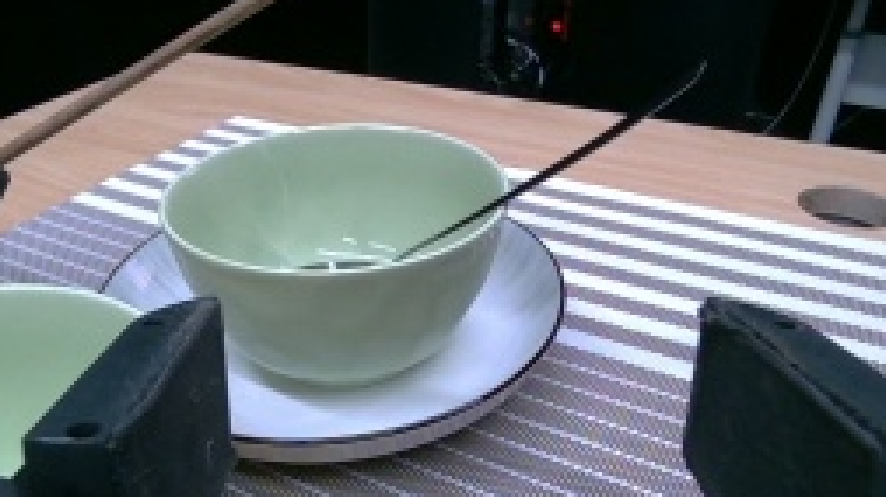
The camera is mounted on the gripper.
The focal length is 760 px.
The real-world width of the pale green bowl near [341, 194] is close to 3.9 inches.
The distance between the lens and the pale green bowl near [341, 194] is 12.7 inches.
